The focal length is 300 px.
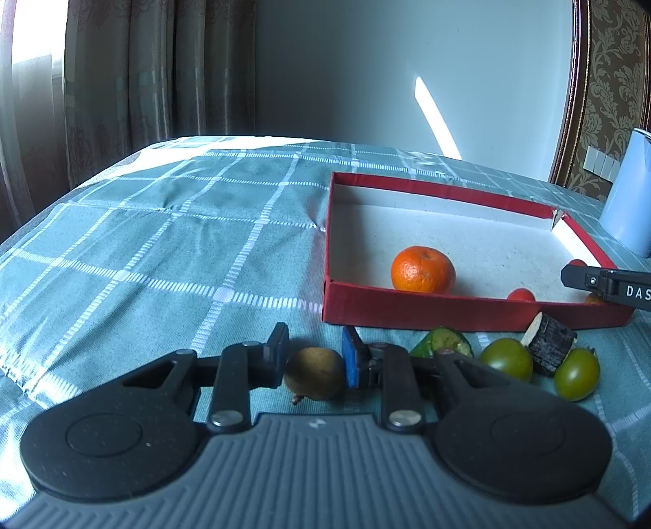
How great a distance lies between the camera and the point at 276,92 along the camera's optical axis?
44.26 inches

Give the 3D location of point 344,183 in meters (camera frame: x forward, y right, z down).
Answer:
(0.321, 0.029, -0.080)

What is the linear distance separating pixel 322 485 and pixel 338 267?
19.6 cm

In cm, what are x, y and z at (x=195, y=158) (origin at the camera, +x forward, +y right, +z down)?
(45.0, -19.8, -16.1)

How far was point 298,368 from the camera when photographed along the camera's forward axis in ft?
0.426

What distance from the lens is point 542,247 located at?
287 mm

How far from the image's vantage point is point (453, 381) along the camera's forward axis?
7.1 cm

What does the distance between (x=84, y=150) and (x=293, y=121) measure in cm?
82.7

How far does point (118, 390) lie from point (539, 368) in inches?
8.52

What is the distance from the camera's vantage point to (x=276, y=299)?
199mm

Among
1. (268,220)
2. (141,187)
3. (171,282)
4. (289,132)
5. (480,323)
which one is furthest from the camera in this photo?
(289,132)

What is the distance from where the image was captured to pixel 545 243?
0.296m

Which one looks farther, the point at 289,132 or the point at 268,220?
the point at 289,132

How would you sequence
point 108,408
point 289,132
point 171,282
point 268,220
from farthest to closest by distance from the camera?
point 289,132, point 268,220, point 171,282, point 108,408

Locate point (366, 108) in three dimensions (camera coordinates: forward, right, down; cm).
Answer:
(105.3, 18.8, -56.8)

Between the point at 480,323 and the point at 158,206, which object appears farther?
the point at 158,206

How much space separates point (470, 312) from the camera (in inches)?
6.59

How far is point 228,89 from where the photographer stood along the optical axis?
1022 mm

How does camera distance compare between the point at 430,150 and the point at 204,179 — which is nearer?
the point at 204,179

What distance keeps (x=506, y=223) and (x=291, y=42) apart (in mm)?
1109

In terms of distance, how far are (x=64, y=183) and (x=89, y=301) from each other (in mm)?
583

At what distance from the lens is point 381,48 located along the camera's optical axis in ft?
2.976

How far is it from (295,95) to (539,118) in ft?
3.144
